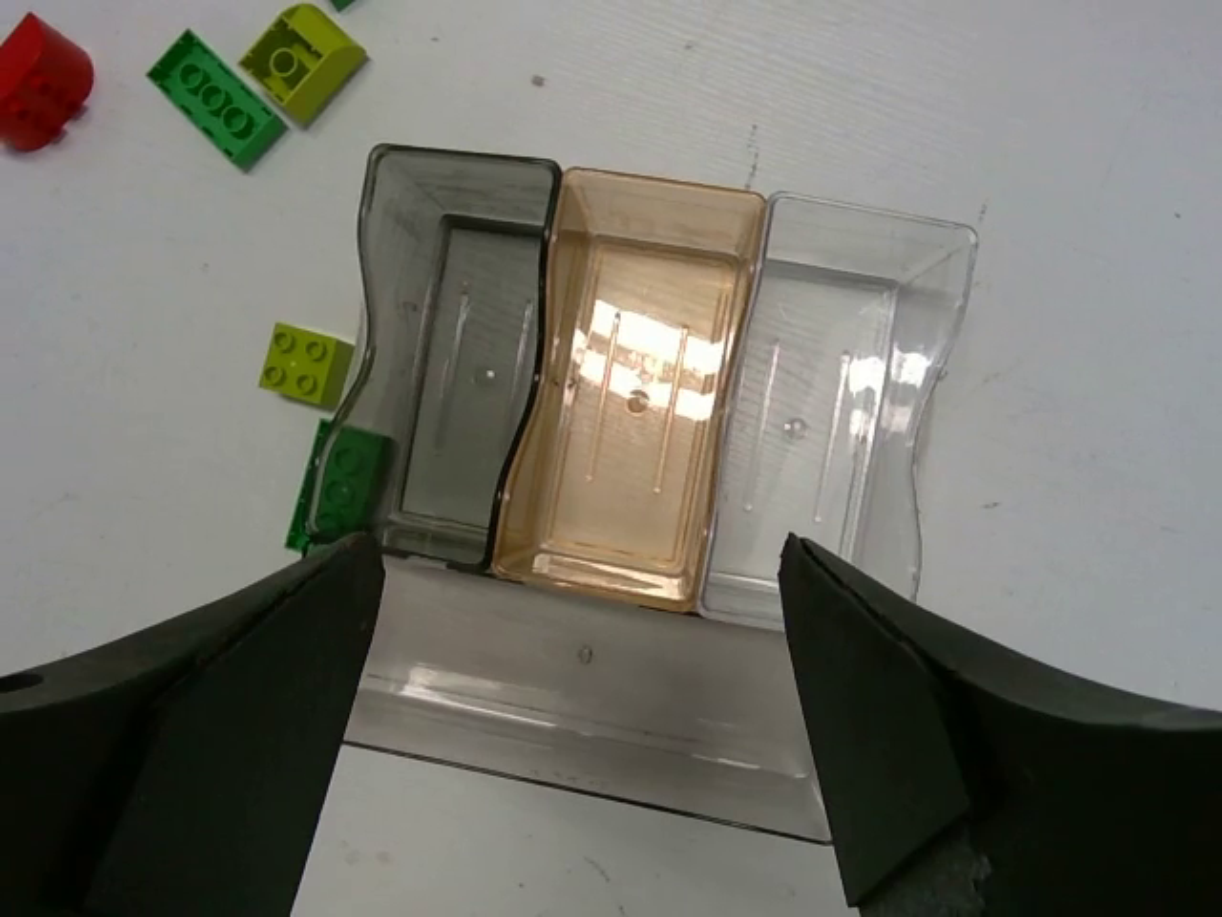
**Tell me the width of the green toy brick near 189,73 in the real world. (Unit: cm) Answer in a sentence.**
The span of the green toy brick near 189,73 from edge to edge is 3.1cm.

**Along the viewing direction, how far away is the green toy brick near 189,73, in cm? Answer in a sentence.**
The estimated depth of the green toy brick near 189,73 from the camera is 36.3cm.

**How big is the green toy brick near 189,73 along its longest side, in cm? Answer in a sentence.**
Judging from the image, the green toy brick near 189,73 is about 6.9cm long.

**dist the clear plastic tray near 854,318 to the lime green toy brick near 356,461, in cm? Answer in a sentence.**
The distance from the clear plastic tray near 854,318 to the lime green toy brick near 356,461 is 23.1cm.

